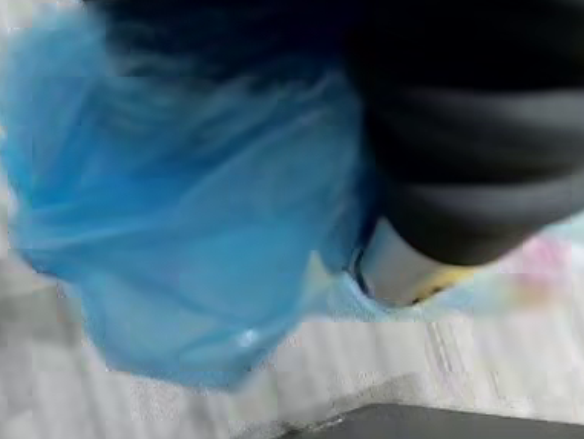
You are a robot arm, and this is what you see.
What is the depth value of point (275,237)?
(A) 30 inches
(B) 4 inches
(C) 15 inches
(D) 8 inches
B

Tell me if point (299,310) is nearer to the camera than 10 inches.
(A) No
(B) Yes
B

Figure out the depth difference between point (192,433) and the closer point (482,207)
(A) 14 inches
(B) 31 inches
(C) 20 inches
C

Say the depth of point (319,158).
(A) 4 inches
(B) 7 inches
A

